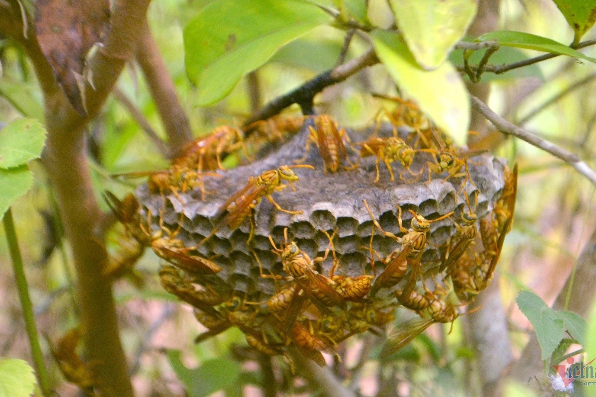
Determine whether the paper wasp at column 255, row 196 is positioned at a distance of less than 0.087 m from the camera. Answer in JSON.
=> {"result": false}
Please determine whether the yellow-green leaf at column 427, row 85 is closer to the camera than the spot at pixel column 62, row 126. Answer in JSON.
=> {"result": true}
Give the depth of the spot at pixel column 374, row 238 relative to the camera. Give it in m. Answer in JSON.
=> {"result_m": 0.214}
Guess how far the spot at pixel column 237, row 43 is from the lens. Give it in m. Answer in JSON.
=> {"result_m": 0.221}
